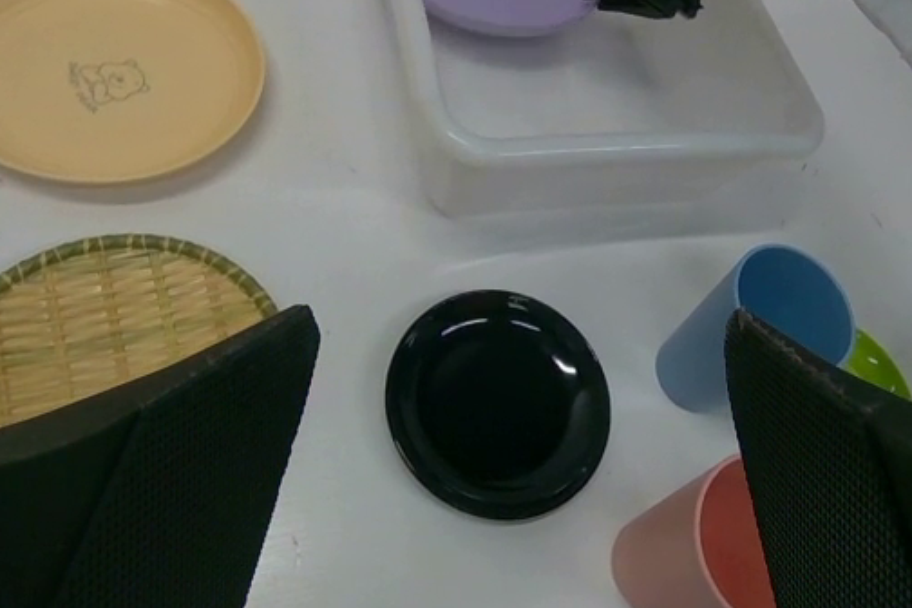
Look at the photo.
To drag the woven tan plate at [93, 313] toward the middle of the image, which side of it do you hold, right or left?
=> right
Seen from the camera, would moving rightward make the gripper's sideways miss of the blue cup at [780, 285] worse?
=> no
Moving the woven tan plate at [93, 313] away from the photo's centre by pushing: which side is the pusher on, left or right?
=> right
